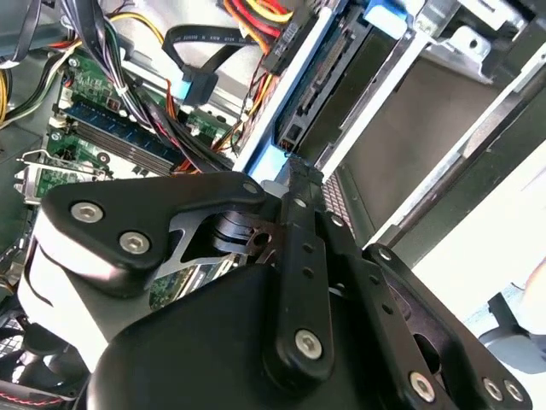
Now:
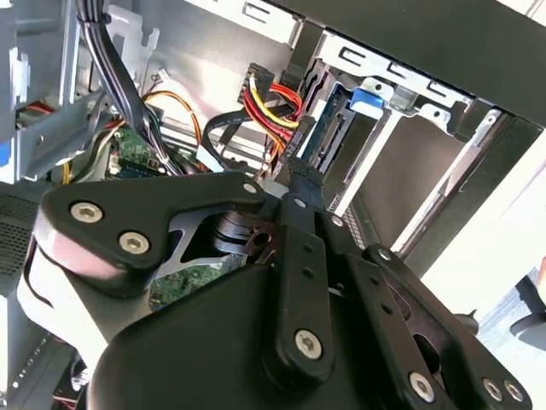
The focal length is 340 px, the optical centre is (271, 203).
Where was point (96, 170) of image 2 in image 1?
[44, 103]
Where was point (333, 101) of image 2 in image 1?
[339, 21]
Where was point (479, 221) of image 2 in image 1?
[470, 219]
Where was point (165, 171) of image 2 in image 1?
[126, 114]
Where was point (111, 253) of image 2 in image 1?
on the gripper
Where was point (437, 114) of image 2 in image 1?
[473, 44]
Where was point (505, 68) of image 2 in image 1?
out of view
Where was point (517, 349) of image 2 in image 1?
hidden
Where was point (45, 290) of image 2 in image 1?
on the gripper
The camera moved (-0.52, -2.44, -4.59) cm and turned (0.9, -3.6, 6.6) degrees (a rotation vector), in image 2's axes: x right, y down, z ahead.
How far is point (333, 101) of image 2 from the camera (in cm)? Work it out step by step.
Match in image 1: (339, 21)
Lens distortion: small
Corrected for the turn = (339, 21) rotated by (-0.9, 3.6, -6.6) degrees = (339, 18)
Disparity in y = 18 − 101 = -83 px
Pixels from centre = 18 − 203 = -185 px
Depth = (focal length × move down − pixels from centre × move ahead) / disparity = (340 × (-2.44) − (-185) × (-4.59)) / (-83) = (-829.6 − 849.15) / (-83) = -1678.75 / (-83) = 20.2 cm
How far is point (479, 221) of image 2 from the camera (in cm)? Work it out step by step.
Match in image 1: (470, 219)
Lens distortion: small
Corrected for the turn = (470, 219) rotated by (-0.9, 3.6, -6.6) degrees = (501, 200)
Disparity in x = 501 − 479 = 22 px
Pixels from centre = 501 − 271 = 230 px
Depth = (focal length × move right − pixels from centre × move ahead) / disparity = (340 × (-0.52) − 230 × (-4.59)) / 22 = (-176.8 − (-1055.7)) / 22 = 878.9 / 22 = 39.9 cm
